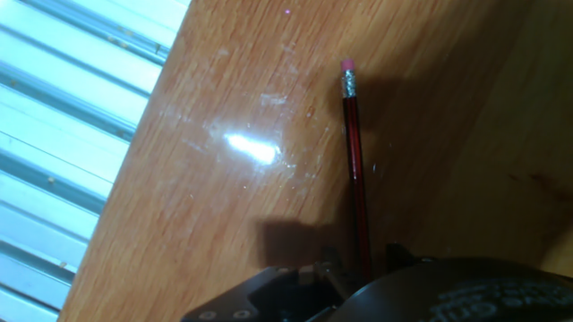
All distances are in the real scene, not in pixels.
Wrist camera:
How much is the distance from the point at (152, 115) to the point at (486, 211)?
=> I get 19.0 cm.
Measure the point at (346, 90) to the point at (259, 99), straight line.
=> Close to 4.7 cm.
Could you estimate how far the point at (20, 285) is from the camera?
=> The depth is 23.4 cm.
what depth is the point at (346, 90) at
=> It's about 21.4 cm away.
Can you tell if the point at (152, 115) is more than 10 cm away from the camera? Return a boolean.
=> true
